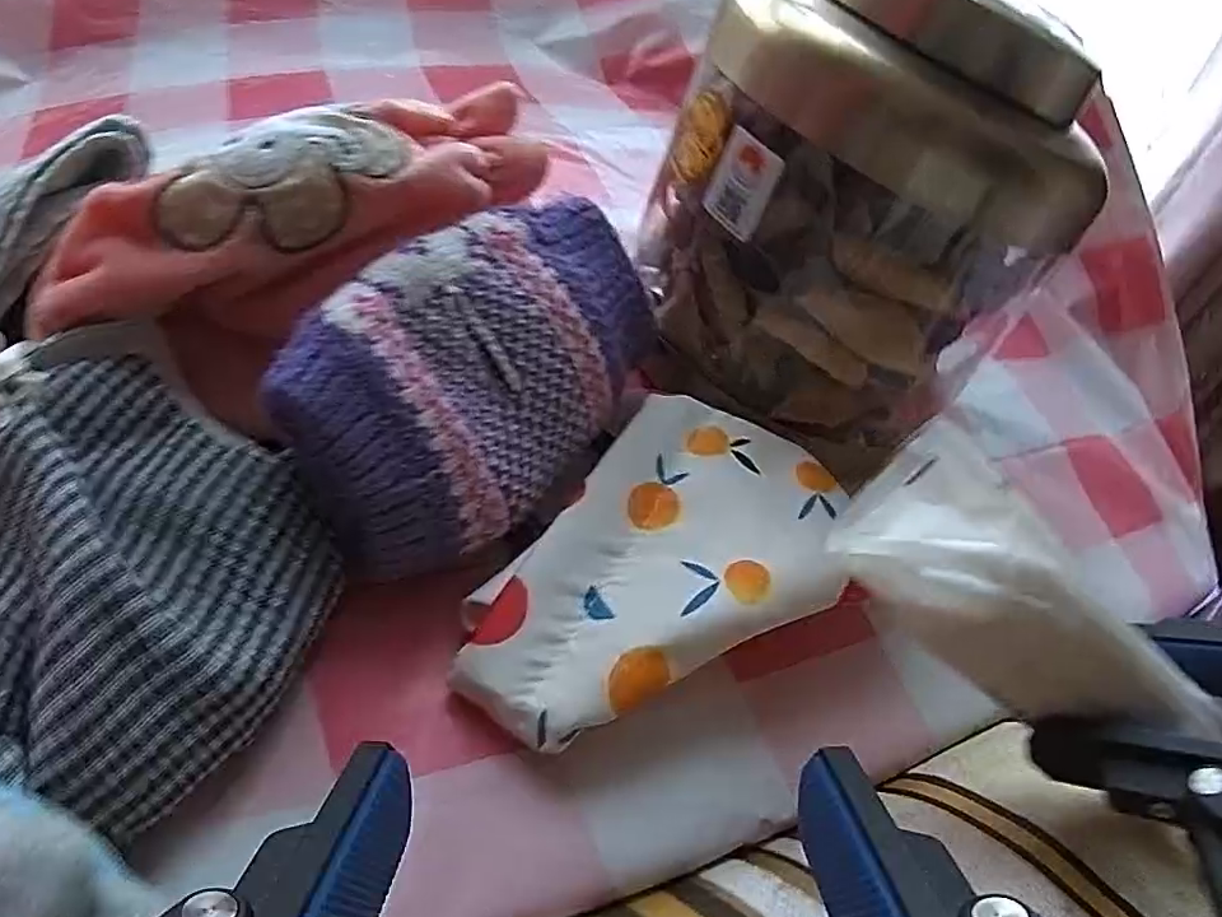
1. Measuring sideways from the grey cloth seen at [138, 575], which edge of the frame, right or left, could a ruler reach in the shortest distance?
A) left
B) right
A
2. To look directly at the grey cloth seen at [138, 575], should a person sharing the camera's viewpoint turn right or left?
A) right
B) left
B
